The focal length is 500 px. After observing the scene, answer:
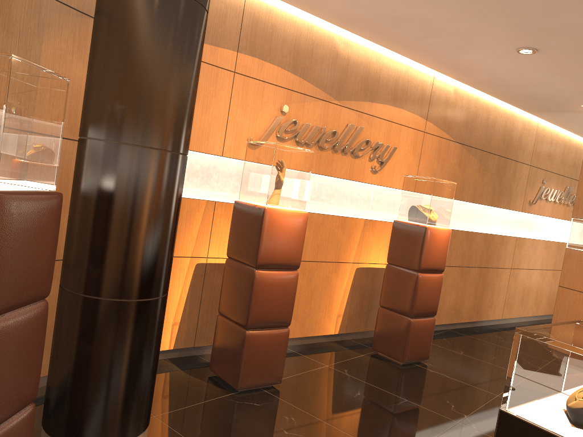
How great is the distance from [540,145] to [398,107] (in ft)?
11.6

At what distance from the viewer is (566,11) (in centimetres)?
382

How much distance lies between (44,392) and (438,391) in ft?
11.0

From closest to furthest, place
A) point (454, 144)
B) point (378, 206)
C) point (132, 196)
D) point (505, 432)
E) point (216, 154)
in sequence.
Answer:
1. point (505, 432)
2. point (132, 196)
3. point (216, 154)
4. point (378, 206)
5. point (454, 144)

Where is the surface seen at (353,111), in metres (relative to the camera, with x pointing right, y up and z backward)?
(0.66, 1.14, -5.41)

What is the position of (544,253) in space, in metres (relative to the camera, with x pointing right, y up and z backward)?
(4.38, -0.61, -8.74)

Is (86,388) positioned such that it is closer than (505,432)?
No

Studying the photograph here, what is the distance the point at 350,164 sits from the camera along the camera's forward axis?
216 inches

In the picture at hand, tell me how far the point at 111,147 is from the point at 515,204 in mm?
6844

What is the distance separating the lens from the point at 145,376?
2918mm

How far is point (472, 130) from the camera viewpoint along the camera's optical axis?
6849 mm

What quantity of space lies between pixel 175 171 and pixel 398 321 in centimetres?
338

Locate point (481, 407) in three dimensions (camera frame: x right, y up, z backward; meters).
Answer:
(1.70, -1.69, -4.52)

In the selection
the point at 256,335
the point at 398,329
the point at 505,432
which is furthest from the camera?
the point at 398,329

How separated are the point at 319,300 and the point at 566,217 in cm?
594

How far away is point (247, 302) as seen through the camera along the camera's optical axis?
3939 millimetres

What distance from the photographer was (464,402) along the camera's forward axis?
4563 millimetres

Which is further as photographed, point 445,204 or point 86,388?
point 445,204

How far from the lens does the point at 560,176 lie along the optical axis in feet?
28.5

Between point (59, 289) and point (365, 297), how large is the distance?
151 inches

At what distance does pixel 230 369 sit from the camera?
159 inches

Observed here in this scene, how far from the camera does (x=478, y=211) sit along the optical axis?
23.8 feet

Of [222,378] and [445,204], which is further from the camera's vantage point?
[445,204]
